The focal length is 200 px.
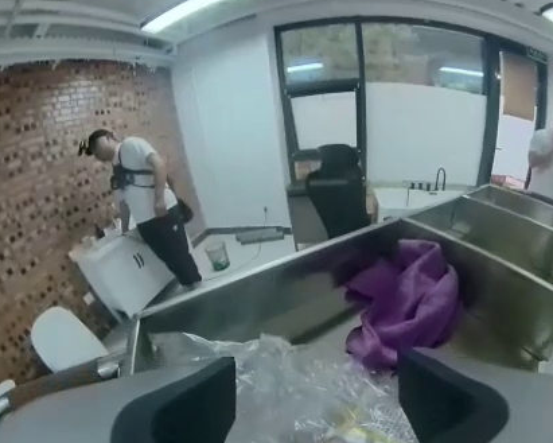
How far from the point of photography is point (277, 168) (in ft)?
8.31

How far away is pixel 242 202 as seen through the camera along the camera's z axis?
9.384 feet

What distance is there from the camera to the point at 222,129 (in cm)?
252.6

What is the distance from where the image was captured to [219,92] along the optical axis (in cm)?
234.2

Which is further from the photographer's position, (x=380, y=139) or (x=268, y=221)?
(x=268, y=221)

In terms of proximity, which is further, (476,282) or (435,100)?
(435,100)

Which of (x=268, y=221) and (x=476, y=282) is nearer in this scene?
(x=476, y=282)

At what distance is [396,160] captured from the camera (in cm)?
232.9

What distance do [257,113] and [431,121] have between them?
6.860 ft

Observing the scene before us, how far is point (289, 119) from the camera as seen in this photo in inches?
99.06

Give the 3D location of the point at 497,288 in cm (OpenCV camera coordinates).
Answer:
(24.1, 6.5, 13.4)

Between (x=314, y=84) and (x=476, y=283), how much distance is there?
9.047ft

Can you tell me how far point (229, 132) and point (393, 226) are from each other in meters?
2.63

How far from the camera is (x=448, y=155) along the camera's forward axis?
205.4cm

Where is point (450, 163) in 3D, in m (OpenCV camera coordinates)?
(2.213, -0.872, 2.080)

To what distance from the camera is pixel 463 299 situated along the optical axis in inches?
6.86

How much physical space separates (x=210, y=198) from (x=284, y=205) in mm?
1091

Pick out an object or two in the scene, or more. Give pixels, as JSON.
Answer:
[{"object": "purple cloth", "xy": [405, 296]}]
